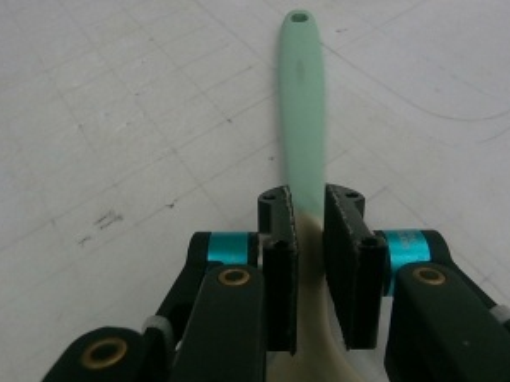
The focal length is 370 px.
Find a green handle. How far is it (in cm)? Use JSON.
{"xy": [301, 52], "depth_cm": 15.2}
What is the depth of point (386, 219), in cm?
11.2
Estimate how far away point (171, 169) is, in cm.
12.7
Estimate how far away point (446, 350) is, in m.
0.050
